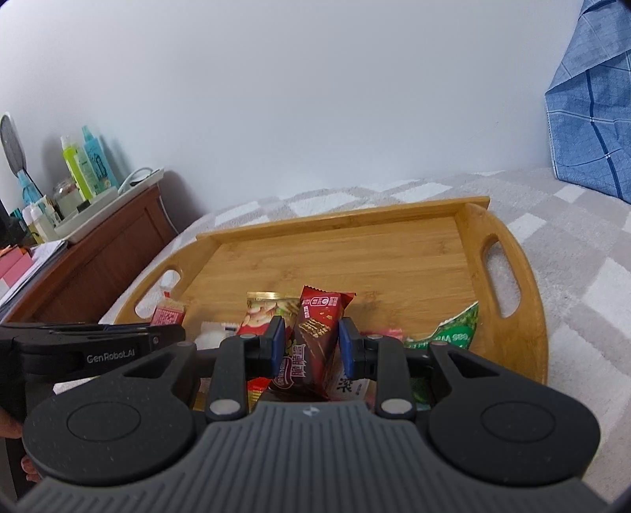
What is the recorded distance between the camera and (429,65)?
0.39 m

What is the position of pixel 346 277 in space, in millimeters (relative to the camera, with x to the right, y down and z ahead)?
(30, 23, 259)

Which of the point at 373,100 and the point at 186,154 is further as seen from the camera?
the point at 186,154

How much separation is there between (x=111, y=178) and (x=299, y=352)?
0.73 metres

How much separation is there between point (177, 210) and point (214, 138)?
23.4 centimetres

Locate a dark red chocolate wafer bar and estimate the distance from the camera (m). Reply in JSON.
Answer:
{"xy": [316, 328], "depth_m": 0.144}

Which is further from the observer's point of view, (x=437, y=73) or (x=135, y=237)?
(x=135, y=237)

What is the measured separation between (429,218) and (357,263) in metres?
0.10

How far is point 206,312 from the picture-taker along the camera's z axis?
273mm

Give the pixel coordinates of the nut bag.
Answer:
[268, 312]

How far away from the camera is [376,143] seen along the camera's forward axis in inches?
19.39

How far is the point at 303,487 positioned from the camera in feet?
0.12

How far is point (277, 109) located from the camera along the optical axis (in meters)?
0.50

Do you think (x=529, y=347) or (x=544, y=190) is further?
(x=544, y=190)

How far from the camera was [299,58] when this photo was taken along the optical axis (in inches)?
17.03

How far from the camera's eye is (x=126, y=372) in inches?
2.57

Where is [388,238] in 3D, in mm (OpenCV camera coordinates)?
(77, -13, 291)

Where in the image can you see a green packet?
(450, 334)

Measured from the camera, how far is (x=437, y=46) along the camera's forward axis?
1.195 ft

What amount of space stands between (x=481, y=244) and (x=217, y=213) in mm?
517
